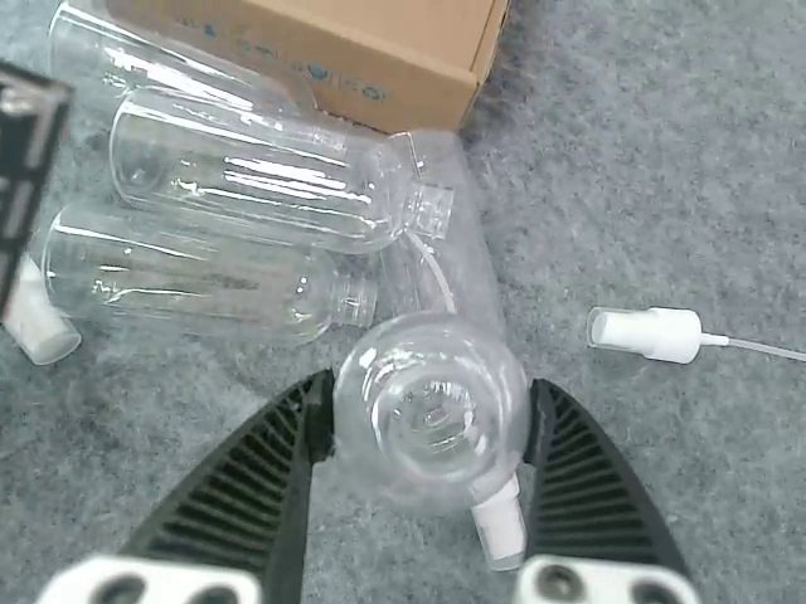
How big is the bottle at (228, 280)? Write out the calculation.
True size: about 13.1 cm
Edges: (45, 256), (374, 300)
Size in the image = sqrt((374 - 45)^2 + (300 - 256)^2) = 332 px
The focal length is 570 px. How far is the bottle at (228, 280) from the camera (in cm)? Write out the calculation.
Depth = focal length * true size / size in the image = 570 * 13.1 / 332 = 22.5 cm
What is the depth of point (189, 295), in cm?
22.9
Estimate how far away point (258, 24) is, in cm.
21.4
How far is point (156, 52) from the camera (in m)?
0.238
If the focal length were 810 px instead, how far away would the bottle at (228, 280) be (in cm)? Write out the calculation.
Depth = focal length * true size / size in the image = 810 * 13.1 / 332 = 32.0 cm
